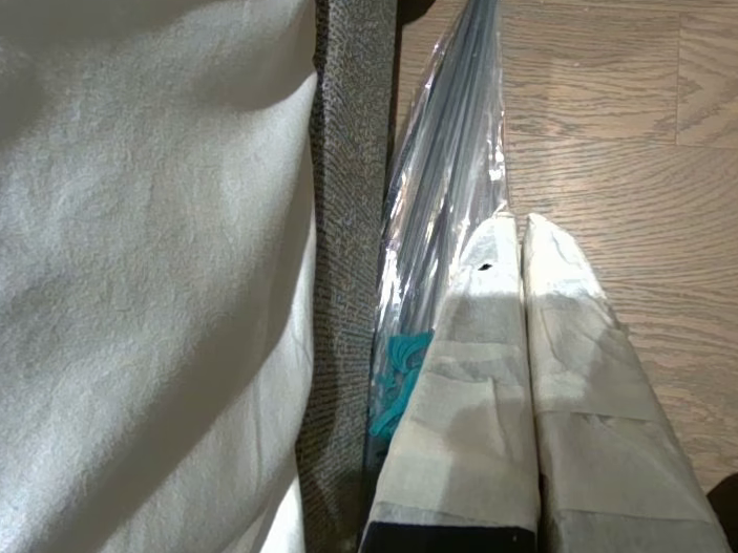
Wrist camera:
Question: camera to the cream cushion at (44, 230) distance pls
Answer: Roughly 140 mm from the viewpoint.

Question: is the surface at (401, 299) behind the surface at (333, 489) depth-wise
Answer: yes

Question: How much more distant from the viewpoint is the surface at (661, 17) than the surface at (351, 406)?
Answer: Around 205 mm deeper.

